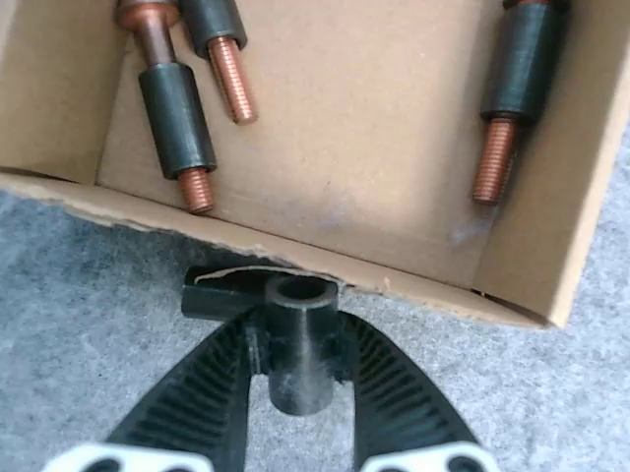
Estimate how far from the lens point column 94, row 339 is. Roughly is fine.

0.16m

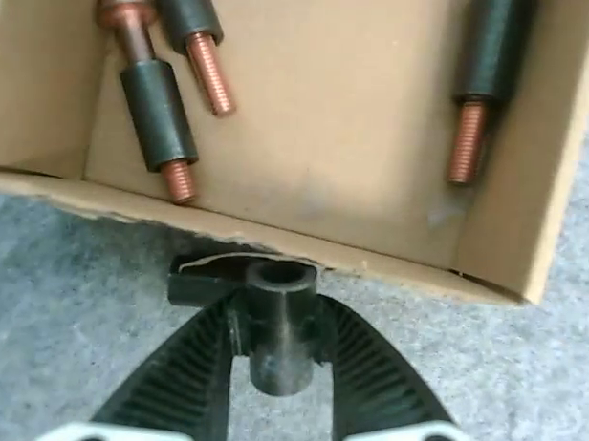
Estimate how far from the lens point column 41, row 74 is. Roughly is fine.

0.13m

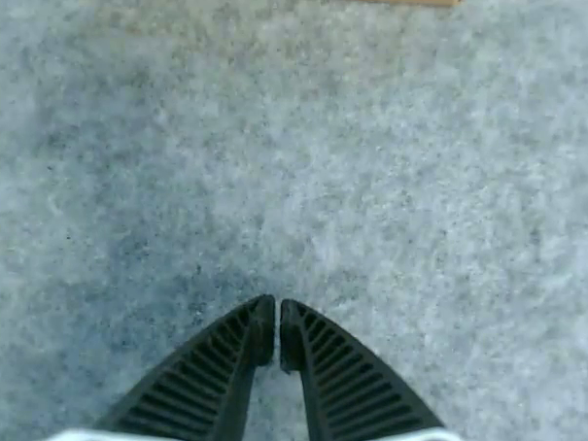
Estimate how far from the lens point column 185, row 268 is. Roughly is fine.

0.15m

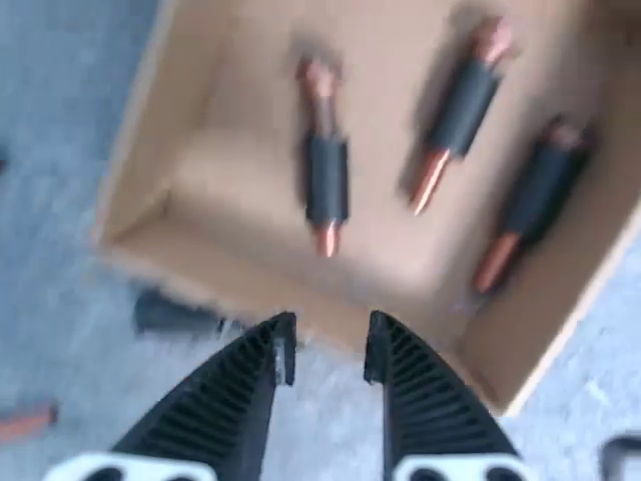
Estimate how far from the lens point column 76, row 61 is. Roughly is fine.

0.18m

